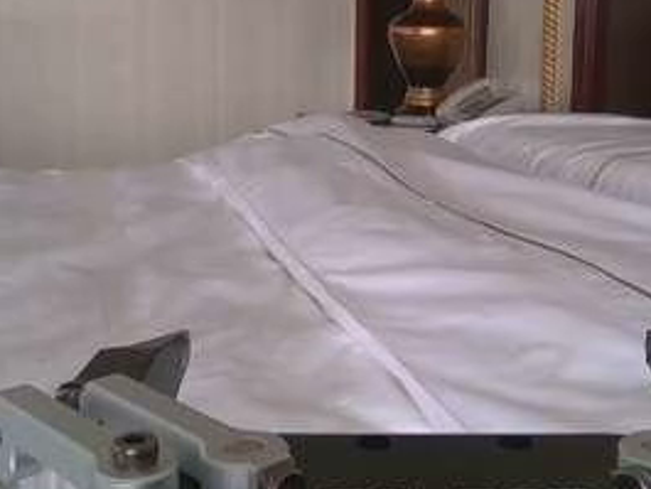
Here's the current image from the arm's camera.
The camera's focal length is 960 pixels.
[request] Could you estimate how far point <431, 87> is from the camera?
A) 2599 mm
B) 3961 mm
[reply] A
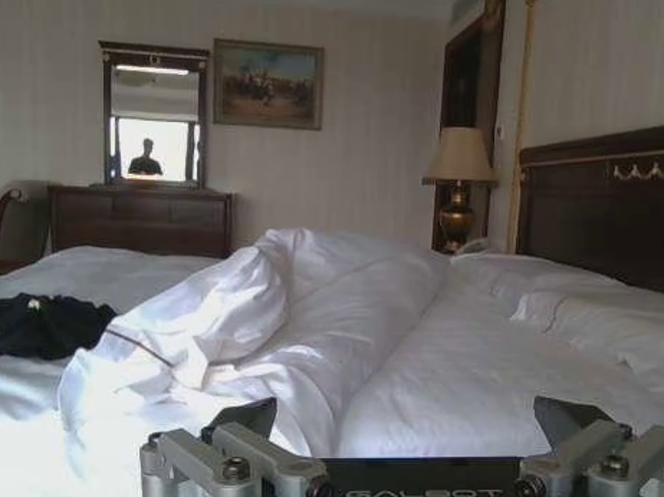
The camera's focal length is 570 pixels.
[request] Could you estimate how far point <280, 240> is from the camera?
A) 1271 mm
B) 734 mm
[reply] A
